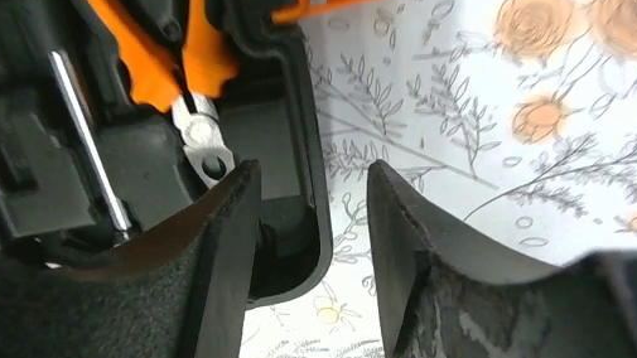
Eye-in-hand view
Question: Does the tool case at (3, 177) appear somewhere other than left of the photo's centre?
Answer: no

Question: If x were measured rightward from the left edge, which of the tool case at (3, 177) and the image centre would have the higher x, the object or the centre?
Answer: the centre

